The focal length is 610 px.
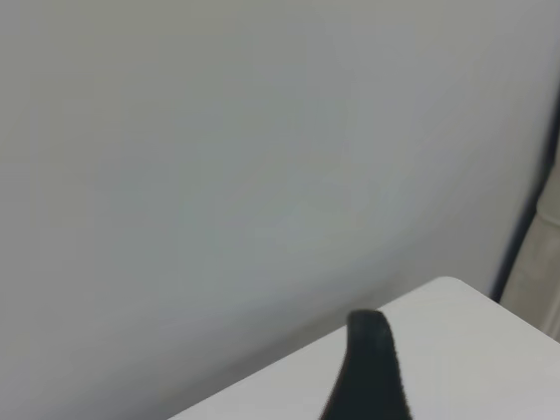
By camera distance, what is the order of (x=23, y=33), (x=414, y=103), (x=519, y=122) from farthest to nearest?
(x=519, y=122)
(x=414, y=103)
(x=23, y=33)

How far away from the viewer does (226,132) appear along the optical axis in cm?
62.0

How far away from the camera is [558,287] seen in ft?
4.156

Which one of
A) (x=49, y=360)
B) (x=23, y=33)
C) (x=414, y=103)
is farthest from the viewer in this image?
(x=414, y=103)

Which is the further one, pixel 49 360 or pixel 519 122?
pixel 519 122

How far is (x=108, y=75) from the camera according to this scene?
51.0cm

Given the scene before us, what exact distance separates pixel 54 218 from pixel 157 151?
0.352ft

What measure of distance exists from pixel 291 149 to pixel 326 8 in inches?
6.12

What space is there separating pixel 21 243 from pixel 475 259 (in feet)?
2.944

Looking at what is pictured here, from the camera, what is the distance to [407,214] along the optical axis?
941 millimetres

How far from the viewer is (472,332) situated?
0.851m

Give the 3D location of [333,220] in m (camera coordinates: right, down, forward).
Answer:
(0.072, 0.013, 0.817)

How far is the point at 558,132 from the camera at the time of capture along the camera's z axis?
116.6cm

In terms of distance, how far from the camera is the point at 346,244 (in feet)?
2.840

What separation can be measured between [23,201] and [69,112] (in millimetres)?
83

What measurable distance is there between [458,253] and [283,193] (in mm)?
529

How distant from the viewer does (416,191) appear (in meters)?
0.928

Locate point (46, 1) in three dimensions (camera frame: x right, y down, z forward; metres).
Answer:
(-0.168, -0.151, 0.454)

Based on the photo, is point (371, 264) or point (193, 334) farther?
point (371, 264)

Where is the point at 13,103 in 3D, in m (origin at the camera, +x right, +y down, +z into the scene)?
(-0.200, -0.080, 0.472)

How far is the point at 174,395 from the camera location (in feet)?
2.510

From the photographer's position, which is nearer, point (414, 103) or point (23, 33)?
point (23, 33)

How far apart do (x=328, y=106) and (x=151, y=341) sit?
0.333 metres
